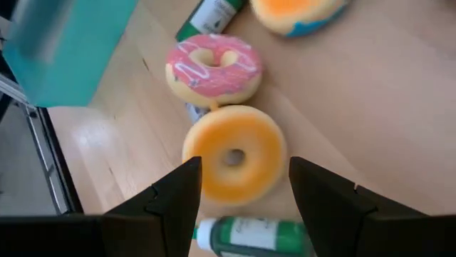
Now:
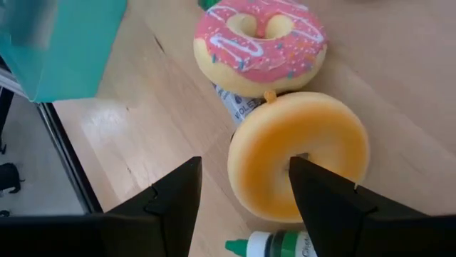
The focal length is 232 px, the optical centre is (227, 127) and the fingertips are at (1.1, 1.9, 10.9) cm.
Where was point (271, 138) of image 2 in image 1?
[211, 136]
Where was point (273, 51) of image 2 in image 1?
[217, 75]
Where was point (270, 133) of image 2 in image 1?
[210, 132]
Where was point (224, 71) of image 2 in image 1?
[182, 87]
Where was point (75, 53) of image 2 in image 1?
[75, 67]
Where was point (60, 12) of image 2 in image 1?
[65, 33]
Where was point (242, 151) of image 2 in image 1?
[190, 146]
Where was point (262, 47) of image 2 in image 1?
[209, 72]
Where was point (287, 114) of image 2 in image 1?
[224, 119]
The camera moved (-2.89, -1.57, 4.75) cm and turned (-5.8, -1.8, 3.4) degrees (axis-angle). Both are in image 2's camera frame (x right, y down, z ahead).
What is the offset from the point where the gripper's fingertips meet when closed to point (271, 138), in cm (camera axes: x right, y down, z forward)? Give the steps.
Same point in image 1: (211, 136)
Lens distortion: small
Corrected for the turn = (211, 136) rotated by (5.8, 1.8, -3.4) degrees = (218, 113)
Parallax in x = 218 - 271 = -53 px
Pixels from centre = 218 - 227 = -9 px
Depth = (focal length * move right - pixels from centre * move ahead) / parallax = (232 * (-2.89) - (-9) * 4.75) / (-53) = (-670.48 - (-42.75)) / (-53) = -627.73 / (-53) = 11.8 cm
Right of the camera = (x - centre x) * depth / focal length = (271 - 227) * 11.8 / 232 = 2.2 cm
Down from the camera = (y - centre y) * depth / focal length = (138 - 127) * 11.8 / 232 = 0.6 cm
Offset = (right, down, depth) - fingertips = (2.2, 0.6, 11.8) - (1.1, 1.9, 10.9) = (1.1, -1.3, 0.9) cm
Between the fingers? maybe
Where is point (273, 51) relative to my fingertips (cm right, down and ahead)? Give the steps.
Same point in image 1: (217, 75)
Lens distortion: small
Corrected for the turn = (217, 75) rotated by (5.8, 1.8, -3.4) degrees = (220, 50)
Parallax in x = 220 - 273 = -53 px
Pixels from centre = 220 - 227 = -7 px
Depth = (focal length * move right - pixels from centre * move ahead) / parallax = (232 * (-2.89) - (-7) * 4.75) / (-53) = (-670.48 - (-33.25)) / (-53) = -637.23 / (-53) = 12.0 cm
Right of the camera = (x - centre x) * depth / focal length = (273 - 227) * 12.0 / 232 = 2.4 cm
Down from the camera = (y - centre y) * depth / focal length = (51 - 127) * 12.0 / 232 = -3.9 cm
Offset = (right, down, depth) - fingertips = (2.4, -3.9, 12.0) - (1.1, 1.9, 10.9) = (1.3, -5.8, 1.1) cm
Between the fingers? no
